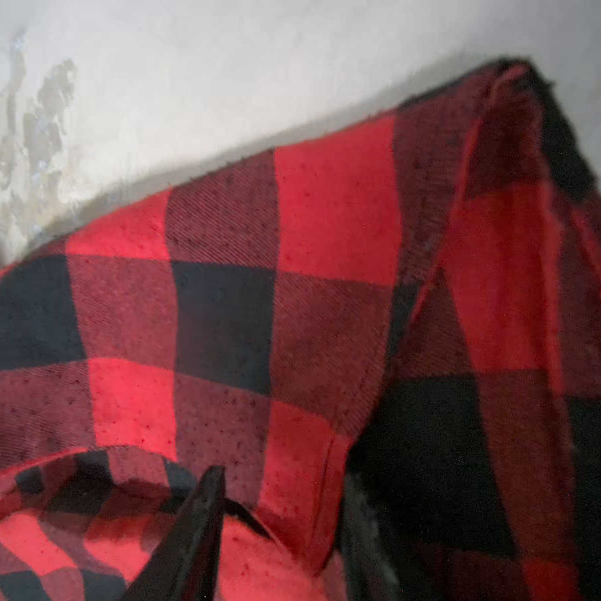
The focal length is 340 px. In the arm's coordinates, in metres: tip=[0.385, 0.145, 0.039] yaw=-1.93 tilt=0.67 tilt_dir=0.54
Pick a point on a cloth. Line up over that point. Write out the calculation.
Cloth: pixel (222, 312)
Going straight down, the gripper lands at: (281, 485)
Error right in the image ~ -0.019 m
Error up in the image ~ 0.045 m
Image right, in the arm's axes = (cos(yaw), sin(yaw)) = (cos(-1.93), sin(-1.93)) = (-0.352, -0.936)
Image up, in the arm's axes = (-sin(yaw), cos(yaw)) = (0.936, -0.352)
Move = error right * image right + error up * image up = -0.019 * (-0.352, -0.936) + 0.045 * (0.936, -0.352) = (0.049, 0.002) m
New position = tip + move = (0.385, 0.145) + (0.049, 0.002) = (0.434, 0.147) m
Length of the move = sqrt(0.049**2 + 0.002**2) = 0.049 m
Lined up already (within 0.02 m)? 0.049 >= 0.02, so no
